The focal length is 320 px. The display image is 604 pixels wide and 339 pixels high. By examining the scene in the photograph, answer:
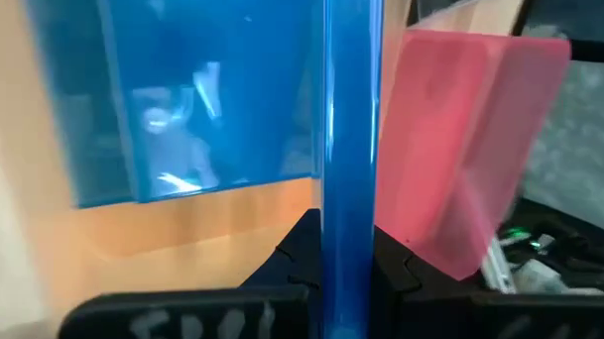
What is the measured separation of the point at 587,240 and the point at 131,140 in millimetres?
626

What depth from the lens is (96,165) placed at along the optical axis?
0.657 feet

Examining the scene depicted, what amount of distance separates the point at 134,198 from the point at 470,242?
347 millimetres

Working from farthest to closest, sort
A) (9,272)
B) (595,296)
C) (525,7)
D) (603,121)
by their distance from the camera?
(603,121) → (525,7) → (9,272) → (595,296)

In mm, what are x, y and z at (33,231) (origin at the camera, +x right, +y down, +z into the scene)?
(-167, 39, 202)

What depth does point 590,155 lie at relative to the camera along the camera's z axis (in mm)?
1710

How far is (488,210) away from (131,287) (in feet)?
1.144

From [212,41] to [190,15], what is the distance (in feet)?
0.057

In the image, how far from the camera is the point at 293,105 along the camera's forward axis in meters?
0.226

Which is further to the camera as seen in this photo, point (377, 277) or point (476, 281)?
point (476, 281)

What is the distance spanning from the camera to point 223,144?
217 millimetres

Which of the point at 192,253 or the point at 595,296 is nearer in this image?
the point at 595,296

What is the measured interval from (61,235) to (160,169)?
78mm

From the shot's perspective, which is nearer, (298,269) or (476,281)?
(298,269)

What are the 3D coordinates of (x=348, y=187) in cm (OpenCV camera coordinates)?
(1.0, 0.4, 6.6)

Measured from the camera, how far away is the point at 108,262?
233mm

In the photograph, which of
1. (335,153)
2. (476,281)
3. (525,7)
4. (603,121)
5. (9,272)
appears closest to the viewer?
(335,153)

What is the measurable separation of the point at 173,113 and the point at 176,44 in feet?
0.133

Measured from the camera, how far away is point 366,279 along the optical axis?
7.0 centimetres

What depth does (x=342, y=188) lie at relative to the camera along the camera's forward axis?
0.217 ft

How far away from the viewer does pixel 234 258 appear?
28.3cm

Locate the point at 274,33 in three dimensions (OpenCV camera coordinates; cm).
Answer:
(-1.8, -8.6, 20.3)

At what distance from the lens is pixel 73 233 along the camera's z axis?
214 mm
